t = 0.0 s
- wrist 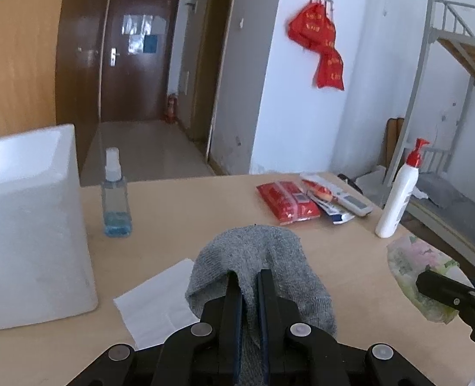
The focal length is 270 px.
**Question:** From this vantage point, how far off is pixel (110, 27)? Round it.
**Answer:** 2.9m

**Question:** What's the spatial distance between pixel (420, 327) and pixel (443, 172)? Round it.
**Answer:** 2.2m

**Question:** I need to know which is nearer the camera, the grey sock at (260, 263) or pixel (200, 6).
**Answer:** the grey sock at (260, 263)

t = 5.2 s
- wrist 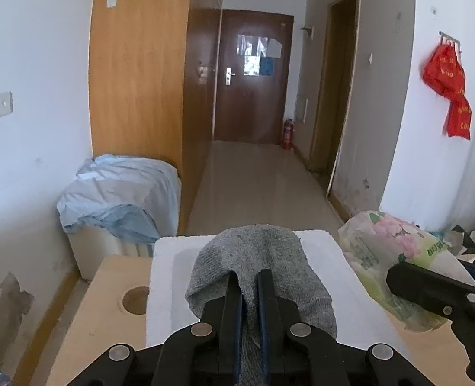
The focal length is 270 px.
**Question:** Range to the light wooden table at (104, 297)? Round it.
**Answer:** 0.4m

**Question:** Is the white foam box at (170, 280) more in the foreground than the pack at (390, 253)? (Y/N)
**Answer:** N

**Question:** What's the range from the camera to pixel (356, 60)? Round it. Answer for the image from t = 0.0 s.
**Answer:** 1.7m

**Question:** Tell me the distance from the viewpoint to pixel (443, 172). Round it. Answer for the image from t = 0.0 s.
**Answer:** 1.8m

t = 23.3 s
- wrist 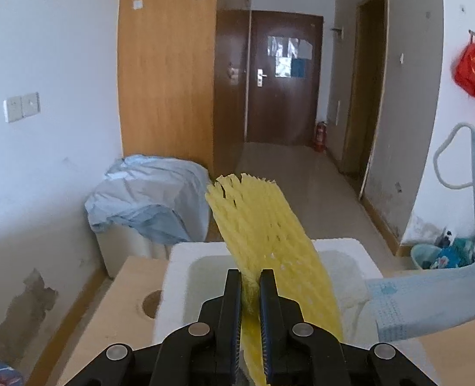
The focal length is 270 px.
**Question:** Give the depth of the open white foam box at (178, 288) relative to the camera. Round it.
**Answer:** 0.2m

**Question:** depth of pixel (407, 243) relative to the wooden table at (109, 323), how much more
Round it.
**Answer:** 1.2m

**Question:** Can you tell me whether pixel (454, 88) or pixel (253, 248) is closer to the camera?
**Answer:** pixel (253, 248)

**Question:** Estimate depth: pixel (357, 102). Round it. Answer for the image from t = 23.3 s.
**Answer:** 2.5m

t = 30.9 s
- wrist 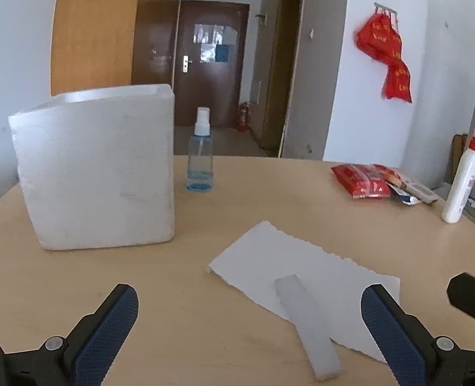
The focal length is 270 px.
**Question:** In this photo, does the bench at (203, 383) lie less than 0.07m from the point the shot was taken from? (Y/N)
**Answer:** N

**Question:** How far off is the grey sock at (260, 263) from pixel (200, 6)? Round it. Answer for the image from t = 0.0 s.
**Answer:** 3.6m

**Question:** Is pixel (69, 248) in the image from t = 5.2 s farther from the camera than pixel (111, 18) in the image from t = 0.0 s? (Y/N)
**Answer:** N

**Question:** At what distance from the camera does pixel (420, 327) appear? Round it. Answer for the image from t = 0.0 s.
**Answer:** 0.3m

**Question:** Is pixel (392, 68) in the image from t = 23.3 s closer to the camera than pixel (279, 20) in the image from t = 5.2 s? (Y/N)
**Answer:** Y

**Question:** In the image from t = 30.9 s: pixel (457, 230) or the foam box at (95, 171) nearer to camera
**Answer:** the foam box at (95, 171)

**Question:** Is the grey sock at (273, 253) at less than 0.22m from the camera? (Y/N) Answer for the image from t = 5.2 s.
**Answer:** Y

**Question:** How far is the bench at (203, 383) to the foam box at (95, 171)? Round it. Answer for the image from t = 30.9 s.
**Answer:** 0.2m

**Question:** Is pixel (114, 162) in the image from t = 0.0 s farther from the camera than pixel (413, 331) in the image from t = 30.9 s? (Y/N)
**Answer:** Y

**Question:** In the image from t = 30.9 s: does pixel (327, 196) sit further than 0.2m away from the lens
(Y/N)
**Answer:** Y

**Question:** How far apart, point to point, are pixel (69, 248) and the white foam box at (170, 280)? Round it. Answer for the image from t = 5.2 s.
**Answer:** 1.4m

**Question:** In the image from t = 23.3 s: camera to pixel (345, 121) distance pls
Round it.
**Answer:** 2.8m

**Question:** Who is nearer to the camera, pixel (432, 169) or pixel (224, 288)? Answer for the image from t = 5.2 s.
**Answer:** pixel (224, 288)

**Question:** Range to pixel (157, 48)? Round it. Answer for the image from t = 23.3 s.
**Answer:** 1.3m

